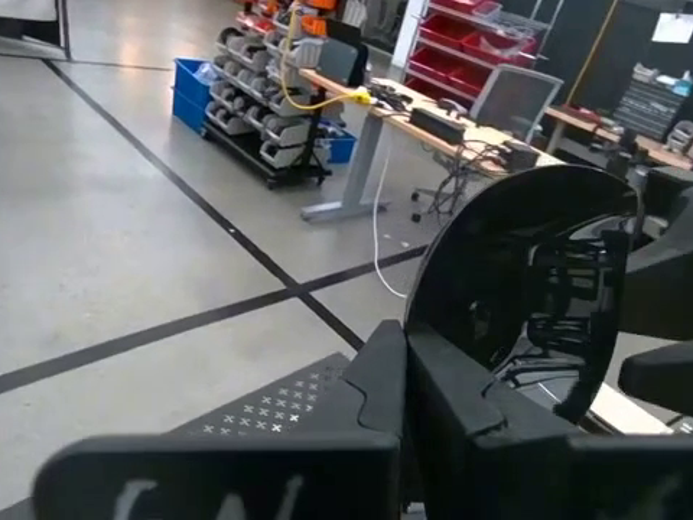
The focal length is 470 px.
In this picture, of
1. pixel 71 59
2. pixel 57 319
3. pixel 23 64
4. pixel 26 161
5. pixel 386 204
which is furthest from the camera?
pixel 71 59

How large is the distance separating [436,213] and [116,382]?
2.35m

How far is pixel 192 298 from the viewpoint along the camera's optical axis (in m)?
1.94

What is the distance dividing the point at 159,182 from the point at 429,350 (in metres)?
2.87

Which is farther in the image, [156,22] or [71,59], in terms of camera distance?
[156,22]

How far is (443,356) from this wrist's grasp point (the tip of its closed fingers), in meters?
0.03

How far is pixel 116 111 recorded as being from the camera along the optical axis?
11.266 ft

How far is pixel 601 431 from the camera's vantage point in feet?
1.92

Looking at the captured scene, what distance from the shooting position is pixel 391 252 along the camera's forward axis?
2.70m

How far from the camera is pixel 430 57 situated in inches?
185.47

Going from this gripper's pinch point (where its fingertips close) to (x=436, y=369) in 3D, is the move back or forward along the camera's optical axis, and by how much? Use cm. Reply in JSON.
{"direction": "back", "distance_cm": 3.1}

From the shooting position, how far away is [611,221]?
0.439 feet

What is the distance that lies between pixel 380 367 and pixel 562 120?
3.99 meters

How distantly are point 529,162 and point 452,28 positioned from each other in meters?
3.32

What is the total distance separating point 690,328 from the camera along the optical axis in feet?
0.58

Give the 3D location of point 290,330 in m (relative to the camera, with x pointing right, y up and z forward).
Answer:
(-0.225, -0.286, 1.918)

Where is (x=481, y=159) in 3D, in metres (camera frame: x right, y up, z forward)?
(0.541, 0.401, 1.852)

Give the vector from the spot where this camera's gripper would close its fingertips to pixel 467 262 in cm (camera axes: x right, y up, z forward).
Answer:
(2.0, 1.9, 2.1)

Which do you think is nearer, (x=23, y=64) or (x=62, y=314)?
(x=62, y=314)

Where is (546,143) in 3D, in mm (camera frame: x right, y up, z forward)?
(1600, 929, 3674)

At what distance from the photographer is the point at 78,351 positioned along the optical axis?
1.56m

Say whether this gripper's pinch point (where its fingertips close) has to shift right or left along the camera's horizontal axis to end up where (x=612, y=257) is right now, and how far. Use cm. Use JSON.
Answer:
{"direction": "right", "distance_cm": 6.6}

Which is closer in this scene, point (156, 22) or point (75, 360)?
point (75, 360)

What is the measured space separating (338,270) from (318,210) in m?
0.54

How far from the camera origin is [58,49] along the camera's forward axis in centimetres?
425.6

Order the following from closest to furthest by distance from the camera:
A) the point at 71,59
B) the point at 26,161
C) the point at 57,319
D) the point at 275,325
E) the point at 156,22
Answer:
the point at 57,319
the point at 275,325
the point at 26,161
the point at 71,59
the point at 156,22

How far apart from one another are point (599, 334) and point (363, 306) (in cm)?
205.0
